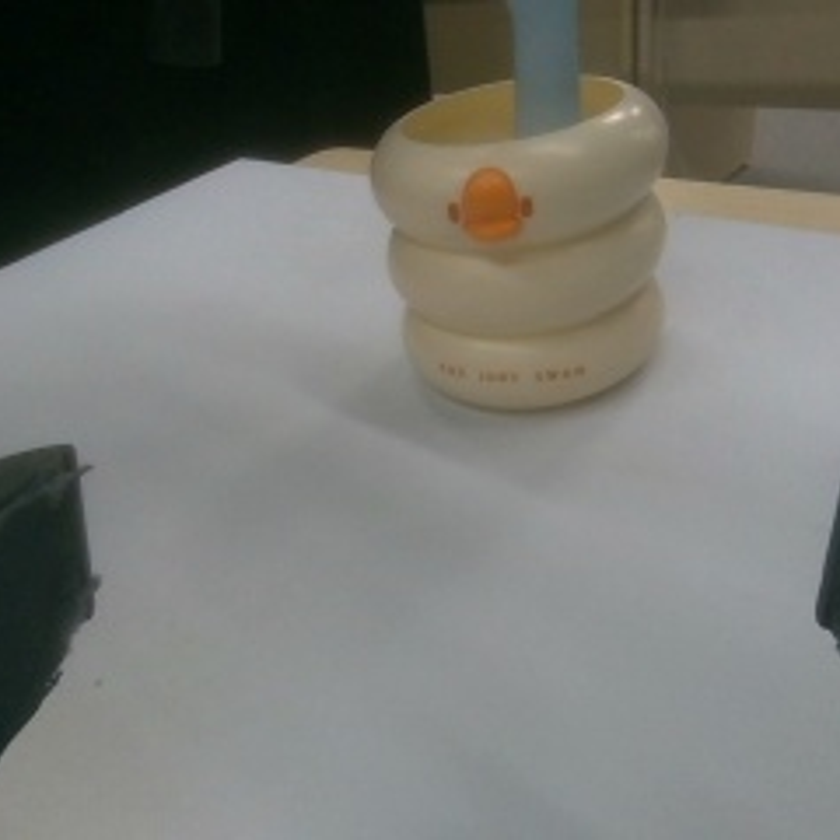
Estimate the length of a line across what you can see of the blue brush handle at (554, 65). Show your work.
Real size ≈ 2.0 cm
Opposite edges: (516, 68), (579, 64)
Apparent size = sqrt((579 - 516)^2 + (68 - 64)^2) = 63 px
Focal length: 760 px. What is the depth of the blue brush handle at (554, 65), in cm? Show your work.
Distance = focal length * real size / apparent size = 760 * 2.0 / 63 = 24.1 cm
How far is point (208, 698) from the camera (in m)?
0.210
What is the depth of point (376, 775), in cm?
18.3
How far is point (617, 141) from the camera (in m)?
0.238
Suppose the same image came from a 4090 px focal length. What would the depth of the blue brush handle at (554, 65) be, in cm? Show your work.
Distance = focal length * real size / apparent size = 4090 * 2.0 / 63 = 129.8 cm
